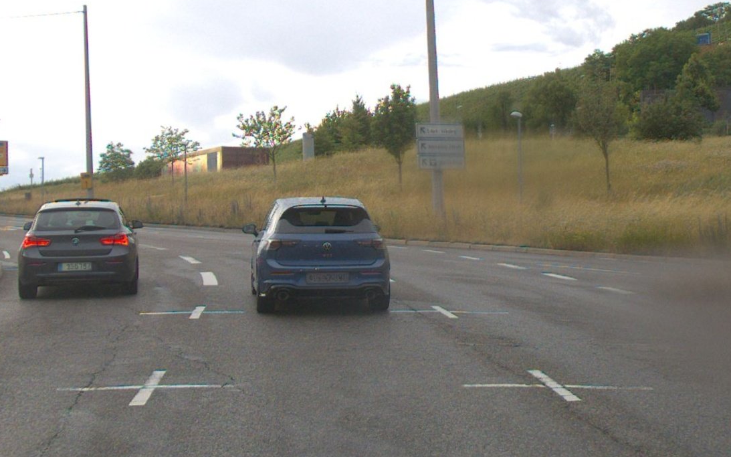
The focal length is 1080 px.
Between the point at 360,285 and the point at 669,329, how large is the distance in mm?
3657

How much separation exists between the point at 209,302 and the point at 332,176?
51.3 m

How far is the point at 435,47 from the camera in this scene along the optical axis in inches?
1444

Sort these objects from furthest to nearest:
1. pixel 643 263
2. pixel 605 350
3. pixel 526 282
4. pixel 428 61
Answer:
pixel 428 61 → pixel 643 263 → pixel 526 282 → pixel 605 350

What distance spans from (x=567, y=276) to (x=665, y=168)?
3387 cm

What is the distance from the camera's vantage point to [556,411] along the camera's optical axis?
769cm

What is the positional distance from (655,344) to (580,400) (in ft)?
10.0

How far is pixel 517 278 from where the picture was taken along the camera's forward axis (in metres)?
19.8

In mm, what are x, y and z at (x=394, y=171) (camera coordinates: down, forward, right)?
(-3357, 66700, 1795)

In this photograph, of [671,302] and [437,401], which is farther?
[671,302]

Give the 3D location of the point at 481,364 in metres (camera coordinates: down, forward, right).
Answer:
(1.17, 9.75, 1.05)

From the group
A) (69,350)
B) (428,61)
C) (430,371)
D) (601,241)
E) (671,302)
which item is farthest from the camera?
(428,61)

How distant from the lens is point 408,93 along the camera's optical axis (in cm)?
5596

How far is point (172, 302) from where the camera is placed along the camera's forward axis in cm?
1603

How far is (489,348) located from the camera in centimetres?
1075

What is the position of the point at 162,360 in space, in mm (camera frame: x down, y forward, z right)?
(1203, 10488, -1951)

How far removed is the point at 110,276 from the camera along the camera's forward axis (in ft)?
52.0

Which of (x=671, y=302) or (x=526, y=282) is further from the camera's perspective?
(x=526, y=282)

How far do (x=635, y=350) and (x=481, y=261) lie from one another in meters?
14.7

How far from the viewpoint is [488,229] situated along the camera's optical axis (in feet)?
105

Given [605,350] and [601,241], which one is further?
[601,241]

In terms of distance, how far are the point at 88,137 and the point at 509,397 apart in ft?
193

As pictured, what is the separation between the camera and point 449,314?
1406cm
